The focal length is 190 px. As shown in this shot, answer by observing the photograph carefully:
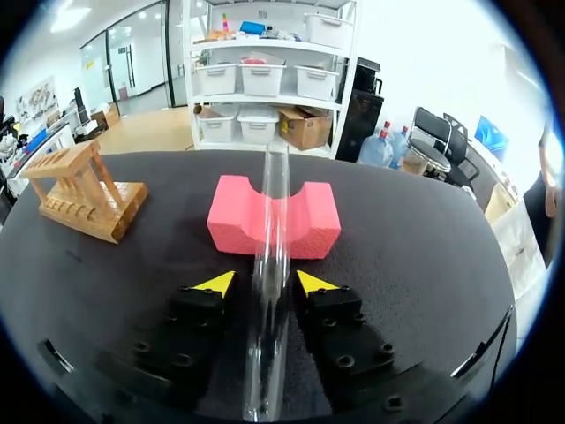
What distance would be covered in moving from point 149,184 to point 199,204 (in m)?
0.077

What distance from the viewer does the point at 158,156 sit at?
220 millimetres

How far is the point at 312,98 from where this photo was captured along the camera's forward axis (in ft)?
3.739

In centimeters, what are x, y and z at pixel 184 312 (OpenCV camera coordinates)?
(-3.8, 4.6, 6.5)

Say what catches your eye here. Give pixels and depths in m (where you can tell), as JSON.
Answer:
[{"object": "pink foam block", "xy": [236, 221], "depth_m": 0.108}, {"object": "clear glass test tube", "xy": [274, 199]}]

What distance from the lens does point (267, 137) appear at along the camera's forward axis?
138.1cm

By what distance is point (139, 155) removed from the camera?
0.223m

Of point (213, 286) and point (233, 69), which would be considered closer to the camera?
point (213, 286)

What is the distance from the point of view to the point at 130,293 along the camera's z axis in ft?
0.317

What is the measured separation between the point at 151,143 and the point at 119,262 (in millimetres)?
2284

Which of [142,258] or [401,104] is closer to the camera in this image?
[142,258]

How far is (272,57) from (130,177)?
3.789 feet

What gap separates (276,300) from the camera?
0.286 ft

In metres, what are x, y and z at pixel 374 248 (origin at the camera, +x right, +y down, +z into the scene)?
(0.089, 0.037, 0.140)

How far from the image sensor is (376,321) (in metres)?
0.097

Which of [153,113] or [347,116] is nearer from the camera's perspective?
[347,116]

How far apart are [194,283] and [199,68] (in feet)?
4.427

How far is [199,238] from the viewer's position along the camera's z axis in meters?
0.138
